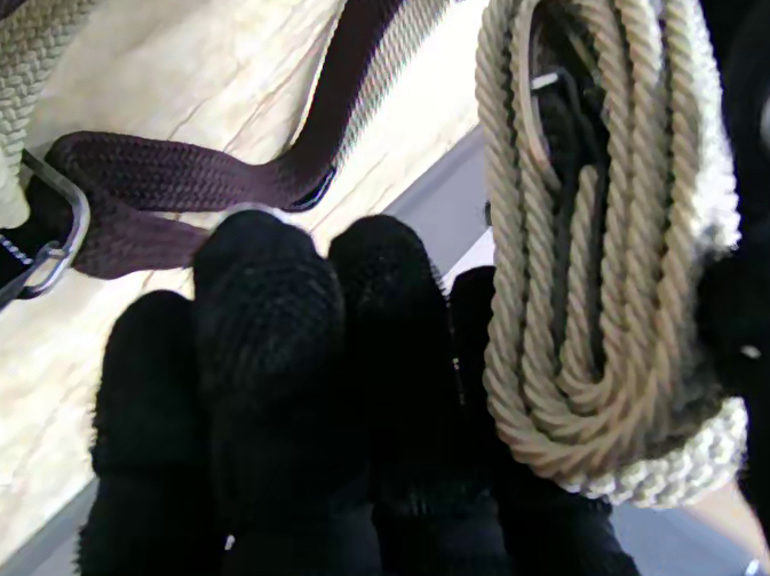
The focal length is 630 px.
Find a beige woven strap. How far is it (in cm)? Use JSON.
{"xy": [618, 418], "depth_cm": 9.1}
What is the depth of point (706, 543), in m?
0.405
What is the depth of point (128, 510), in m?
0.088
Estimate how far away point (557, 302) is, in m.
0.099
